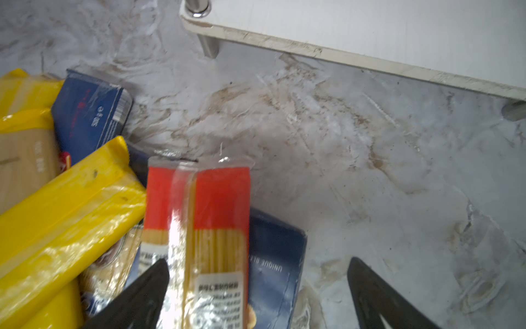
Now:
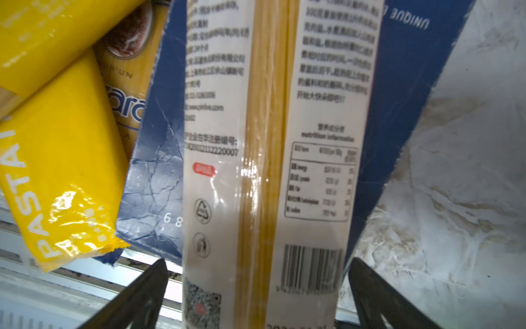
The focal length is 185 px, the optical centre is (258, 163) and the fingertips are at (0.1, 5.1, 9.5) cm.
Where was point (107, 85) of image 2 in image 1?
[82, 291]
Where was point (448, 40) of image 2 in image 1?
[294, 276]
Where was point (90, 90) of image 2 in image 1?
[66, 309]
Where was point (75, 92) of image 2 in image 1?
[55, 313]
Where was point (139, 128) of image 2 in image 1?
out of view
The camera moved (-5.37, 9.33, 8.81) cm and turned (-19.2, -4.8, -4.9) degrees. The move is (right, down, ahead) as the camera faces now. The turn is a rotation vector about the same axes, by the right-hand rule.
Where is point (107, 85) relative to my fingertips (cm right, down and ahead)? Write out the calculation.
Match in image 1: (82, 291)
Lens distortion: small, but non-square pixels can throw off triangulation
Depth: about 14.4 cm
Right of the camera: about -11.8 cm
Down from the camera: about -5.7 cm
From the fingertips = (right, down, depth) - fingertips = (-11.8, -5.7, 14.4) - (0.1, 5.1, 9.5) = (-11.9, -10.8, 4.9) cm
Would closing now pinch that exact spot? no
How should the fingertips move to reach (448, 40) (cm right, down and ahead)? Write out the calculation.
Match in image 1: (294, 276)
Lens distortion: small, but non-square pixels can throw off triangulation
Depth: about 9.1 cm
Right of the camera: about 9.3 cm
Down from the camera: about -5.7 cm
From the fingertips = (right, down, depth) - fingertips = (9.3, -5.7, 9.1) - (0.1, 5.1, 9.5) = (9.2, -10.8, -0.4) cm
Would closing now pinch that exact spot? no
